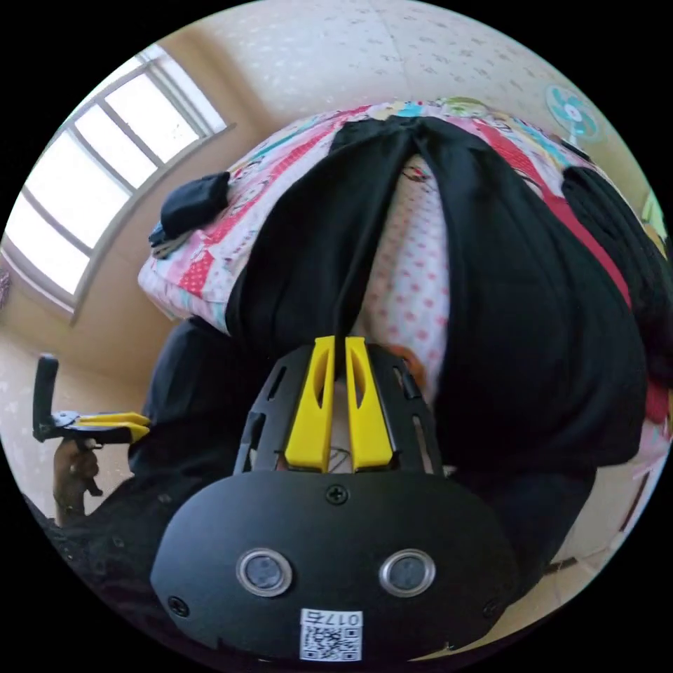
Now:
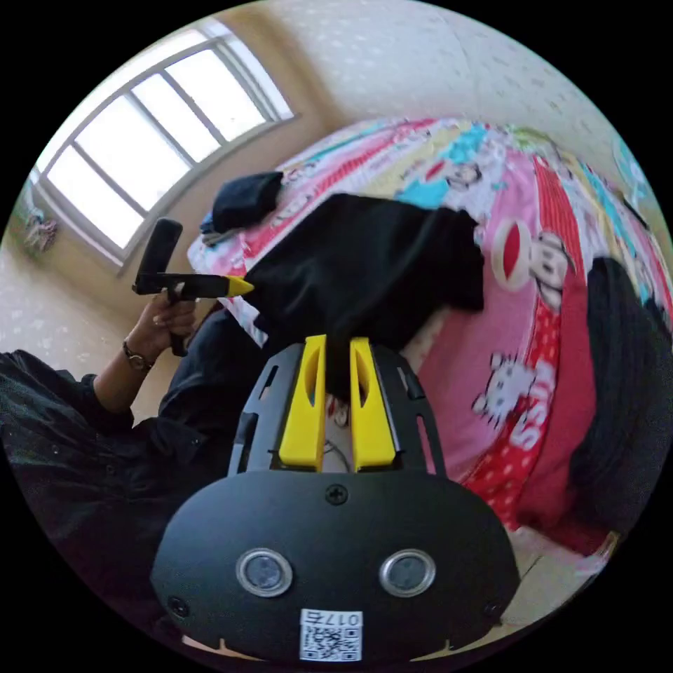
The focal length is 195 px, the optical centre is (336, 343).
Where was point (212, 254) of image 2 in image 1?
[166, 263]
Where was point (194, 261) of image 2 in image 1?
[146, 283]
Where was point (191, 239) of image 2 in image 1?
[139, 265]
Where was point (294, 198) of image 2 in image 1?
[248, 189]
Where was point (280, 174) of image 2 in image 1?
[226, 175]
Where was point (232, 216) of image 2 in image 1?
[184, 217]
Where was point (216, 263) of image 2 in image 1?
[172, 267]
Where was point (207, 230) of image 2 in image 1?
[158, 242]
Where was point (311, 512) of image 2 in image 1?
on the gripper
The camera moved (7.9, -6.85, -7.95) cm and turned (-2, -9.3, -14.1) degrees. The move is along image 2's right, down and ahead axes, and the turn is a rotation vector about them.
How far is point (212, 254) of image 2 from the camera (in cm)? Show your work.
Same point in image 1: (166, 263)
Lens distortion: too large to triangulate
Depth by eye ≈ 66.4 cm
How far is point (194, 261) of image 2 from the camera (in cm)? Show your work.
Same point in image 1: (146, 283)
Lens distortion: too large to triangulate
Depth by eye ≈ 78.0 cm
